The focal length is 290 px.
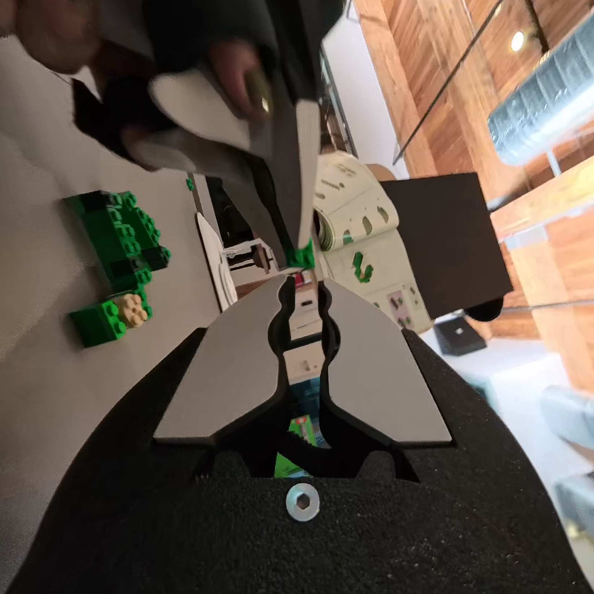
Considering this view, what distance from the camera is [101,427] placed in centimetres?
6.6

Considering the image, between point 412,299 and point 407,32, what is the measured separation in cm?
515.4

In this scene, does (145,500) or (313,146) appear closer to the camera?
(145,500)

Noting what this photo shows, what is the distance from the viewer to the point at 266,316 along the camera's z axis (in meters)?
0.10

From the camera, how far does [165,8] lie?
8.7 cm

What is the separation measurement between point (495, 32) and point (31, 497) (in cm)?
423.6

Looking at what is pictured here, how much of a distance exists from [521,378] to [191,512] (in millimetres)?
3405

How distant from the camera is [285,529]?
0.04 m

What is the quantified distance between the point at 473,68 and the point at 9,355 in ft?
13.54

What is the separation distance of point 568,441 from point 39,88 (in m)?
3.81

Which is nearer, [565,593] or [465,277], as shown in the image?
[565,593]

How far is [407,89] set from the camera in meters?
4.24

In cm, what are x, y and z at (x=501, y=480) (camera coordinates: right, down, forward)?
(4.0, 3.6, 5.4)

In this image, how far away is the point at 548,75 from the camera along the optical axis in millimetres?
1650

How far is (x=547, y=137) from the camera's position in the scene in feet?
5.94

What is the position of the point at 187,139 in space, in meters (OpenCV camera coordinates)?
(-0.044, -0.064, 0.121)

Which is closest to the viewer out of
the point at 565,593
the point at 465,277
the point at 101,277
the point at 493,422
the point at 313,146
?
the point at 565,593

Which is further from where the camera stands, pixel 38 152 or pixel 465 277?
pixel 465 277

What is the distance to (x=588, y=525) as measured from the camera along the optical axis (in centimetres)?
232.6

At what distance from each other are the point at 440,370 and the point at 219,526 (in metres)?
0.06

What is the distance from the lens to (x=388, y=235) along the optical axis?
0.53 metres

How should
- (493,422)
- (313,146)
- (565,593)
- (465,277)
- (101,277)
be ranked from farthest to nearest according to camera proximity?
(465,277) > (101,277) > (313,146) > (493,422) > (565,593)

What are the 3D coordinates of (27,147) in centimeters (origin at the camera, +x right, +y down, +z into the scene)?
(-11.0, -6.1, 12.4)
